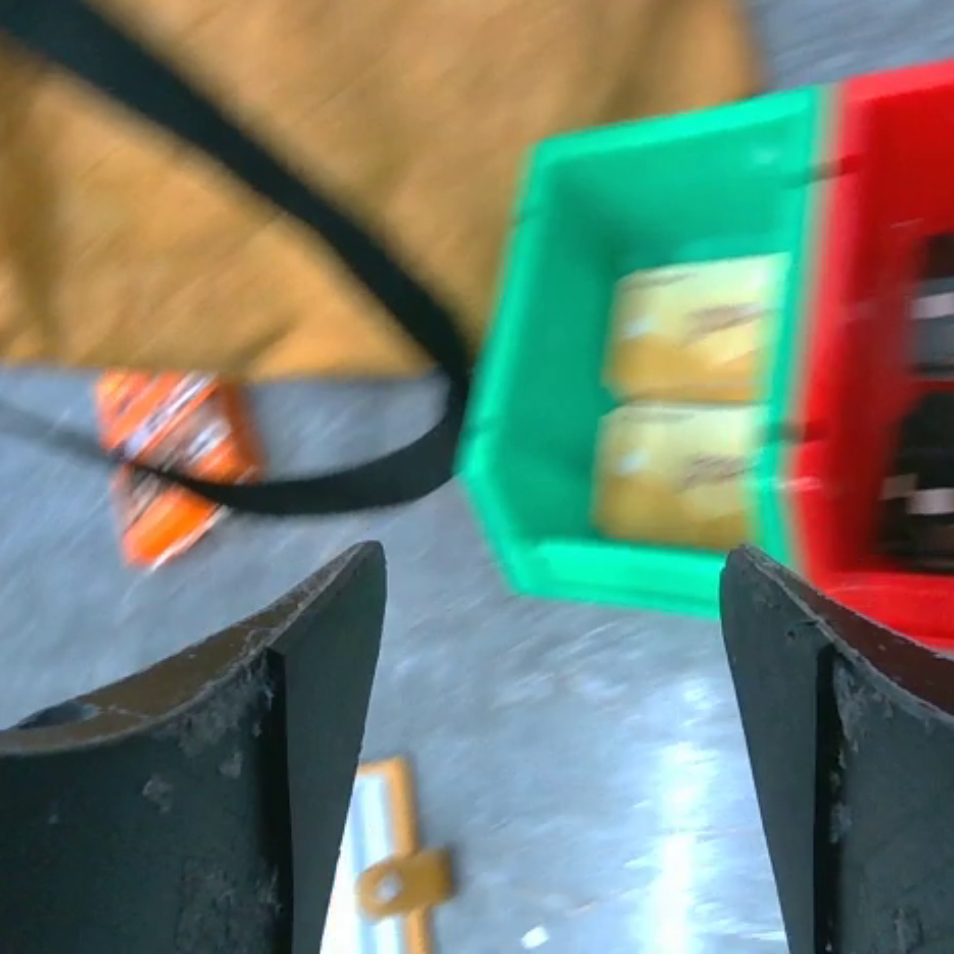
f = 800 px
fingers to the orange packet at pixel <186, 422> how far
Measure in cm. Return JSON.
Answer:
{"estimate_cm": 41.5}
